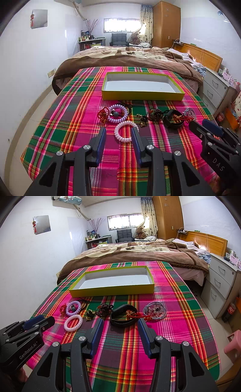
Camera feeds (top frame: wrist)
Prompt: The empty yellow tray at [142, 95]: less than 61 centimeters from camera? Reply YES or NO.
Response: YES.

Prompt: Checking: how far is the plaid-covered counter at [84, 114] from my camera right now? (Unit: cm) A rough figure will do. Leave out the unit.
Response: 23

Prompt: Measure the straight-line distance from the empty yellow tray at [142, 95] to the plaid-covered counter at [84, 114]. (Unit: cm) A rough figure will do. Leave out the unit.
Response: 17

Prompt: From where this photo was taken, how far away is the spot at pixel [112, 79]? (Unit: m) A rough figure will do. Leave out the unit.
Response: 0.38

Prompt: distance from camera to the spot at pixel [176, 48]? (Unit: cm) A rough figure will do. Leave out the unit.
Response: 168

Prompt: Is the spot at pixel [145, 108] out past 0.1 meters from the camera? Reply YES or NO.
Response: YES.

